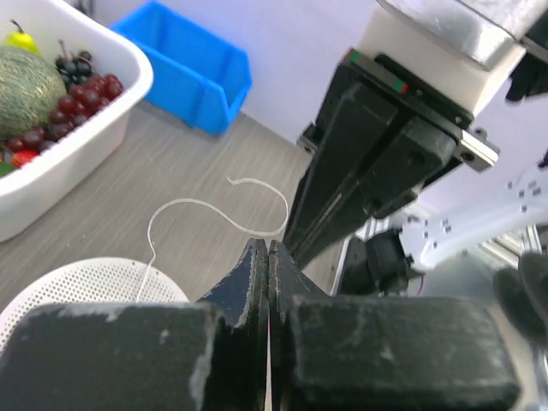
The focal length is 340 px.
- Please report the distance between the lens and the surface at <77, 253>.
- 44 centimetres
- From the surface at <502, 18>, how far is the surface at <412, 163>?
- 6 centimetres
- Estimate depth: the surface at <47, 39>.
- 50 centimetres
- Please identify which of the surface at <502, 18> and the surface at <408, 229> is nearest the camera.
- the surface at <502, 18>
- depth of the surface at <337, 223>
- 17 centimetres
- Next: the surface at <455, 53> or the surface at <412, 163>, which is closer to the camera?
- the surface at <455, 53>
